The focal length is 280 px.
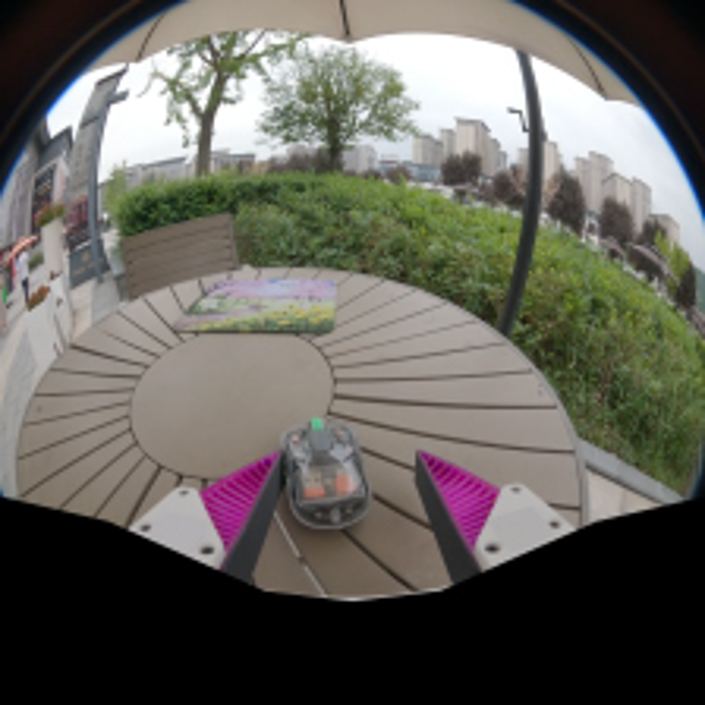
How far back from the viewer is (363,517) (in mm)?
179

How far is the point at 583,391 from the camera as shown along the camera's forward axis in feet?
3.92

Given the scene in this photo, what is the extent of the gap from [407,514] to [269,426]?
14.8 cm

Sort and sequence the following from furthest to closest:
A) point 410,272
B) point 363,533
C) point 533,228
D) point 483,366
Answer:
point 410,272
point 533,228
point 483,366
point 363,533

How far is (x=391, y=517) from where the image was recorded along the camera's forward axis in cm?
18.0

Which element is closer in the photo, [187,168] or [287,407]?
[287,407]

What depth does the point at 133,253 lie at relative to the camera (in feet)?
2.49

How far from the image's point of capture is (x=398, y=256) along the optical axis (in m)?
1.87

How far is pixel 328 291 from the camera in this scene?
0.52 metres

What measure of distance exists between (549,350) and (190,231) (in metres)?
1.91

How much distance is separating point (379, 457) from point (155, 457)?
21.1 centimetres

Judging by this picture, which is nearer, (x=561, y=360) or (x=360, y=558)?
(x=360, y=558)

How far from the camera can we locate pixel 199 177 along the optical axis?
2.63 meters

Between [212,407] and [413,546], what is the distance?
23.0cm

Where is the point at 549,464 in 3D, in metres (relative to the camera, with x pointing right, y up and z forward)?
(0.201, -0.116, 0.209)

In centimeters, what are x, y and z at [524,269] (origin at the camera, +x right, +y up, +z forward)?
(51.7, 24.9, 68.8)

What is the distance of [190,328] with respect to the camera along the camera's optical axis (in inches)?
14.99

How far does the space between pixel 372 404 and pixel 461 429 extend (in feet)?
0.31

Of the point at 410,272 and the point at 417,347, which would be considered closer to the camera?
the point at 417,347

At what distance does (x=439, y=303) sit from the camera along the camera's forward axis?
0.51 metres

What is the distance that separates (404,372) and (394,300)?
21.6cm

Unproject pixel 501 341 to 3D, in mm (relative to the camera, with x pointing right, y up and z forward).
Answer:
(246, 17, 408)

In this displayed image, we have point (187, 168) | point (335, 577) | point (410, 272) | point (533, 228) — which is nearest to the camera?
point (335, 577)
